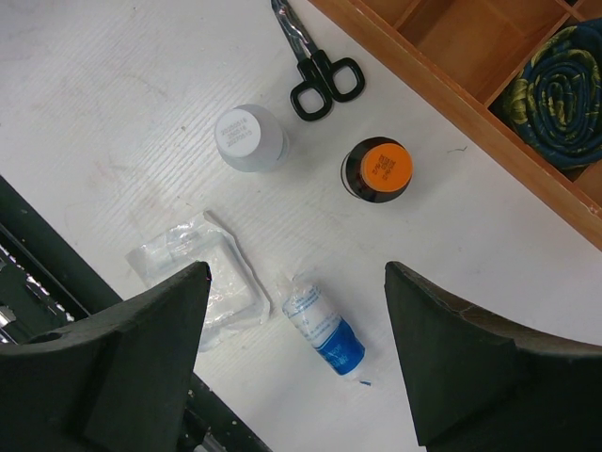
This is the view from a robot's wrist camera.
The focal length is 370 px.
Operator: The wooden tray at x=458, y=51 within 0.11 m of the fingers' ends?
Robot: Nope.
